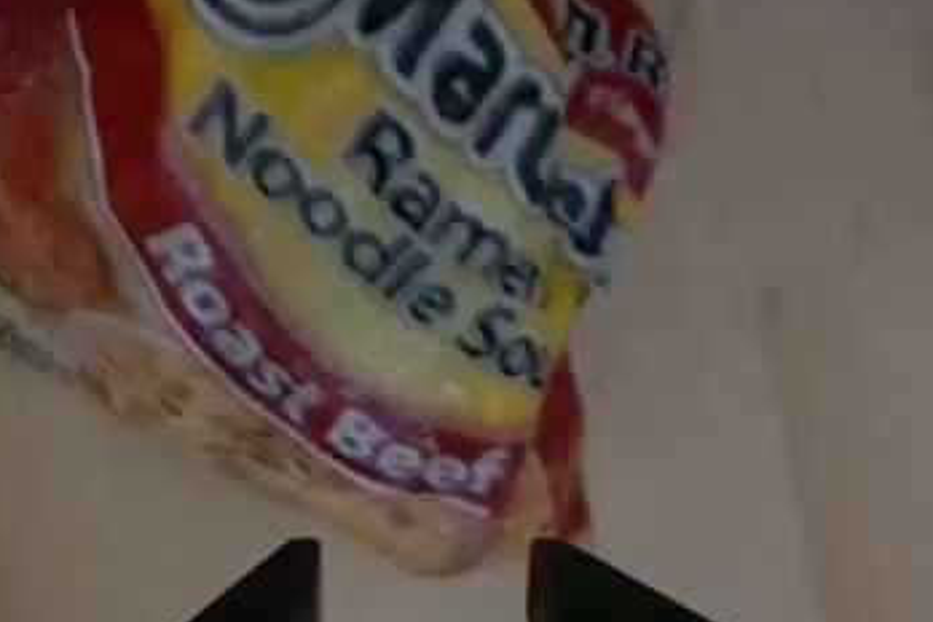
Operator: How close are the fingertips to the red-and-yellow roast beef Maruchan packet at <301, 213>, distance-wise? Use centimeters.
Robot: 5 cm
